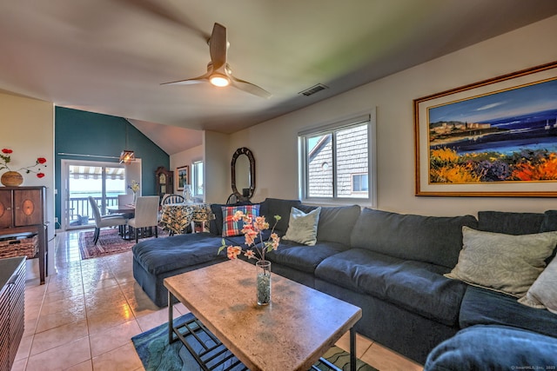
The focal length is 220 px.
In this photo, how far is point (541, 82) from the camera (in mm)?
1731

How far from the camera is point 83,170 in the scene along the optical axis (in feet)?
22.6

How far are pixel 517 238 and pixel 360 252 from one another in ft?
3.63

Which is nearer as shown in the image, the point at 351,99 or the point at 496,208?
the point at 496,208

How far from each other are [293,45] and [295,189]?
7.17 ft

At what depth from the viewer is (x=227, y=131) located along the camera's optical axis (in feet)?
16.4

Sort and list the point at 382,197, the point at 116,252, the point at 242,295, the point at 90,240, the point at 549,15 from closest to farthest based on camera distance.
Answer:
the point at 242,295 → the point at 549,15 → the point at 382,197 → the point at 116,252 → the point at 90,240

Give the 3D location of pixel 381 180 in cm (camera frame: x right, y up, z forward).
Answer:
(123, 6, 268)

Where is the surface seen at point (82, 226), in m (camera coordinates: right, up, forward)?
(-5.74, -1.20, 6.58)

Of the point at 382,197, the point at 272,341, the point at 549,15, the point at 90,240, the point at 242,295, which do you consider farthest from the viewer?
the point at 90,240

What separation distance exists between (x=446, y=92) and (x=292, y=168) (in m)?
2.20

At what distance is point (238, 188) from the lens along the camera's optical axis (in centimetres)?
497

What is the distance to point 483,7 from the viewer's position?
157 cm

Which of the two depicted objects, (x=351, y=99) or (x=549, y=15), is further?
(x=351, y=99)

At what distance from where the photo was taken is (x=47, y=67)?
7.33ft

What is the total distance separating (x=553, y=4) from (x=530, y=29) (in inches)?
8.2

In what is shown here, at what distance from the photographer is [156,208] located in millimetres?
4660

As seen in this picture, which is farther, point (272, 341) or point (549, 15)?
point (549, 15)

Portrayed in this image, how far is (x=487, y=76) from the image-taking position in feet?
6.47

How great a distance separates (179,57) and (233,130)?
9.24 feet

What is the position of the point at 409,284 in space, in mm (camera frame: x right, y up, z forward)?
(893, -677, 1533)

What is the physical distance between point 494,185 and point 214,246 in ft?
9.17

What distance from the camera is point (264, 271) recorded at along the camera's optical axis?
137 cm
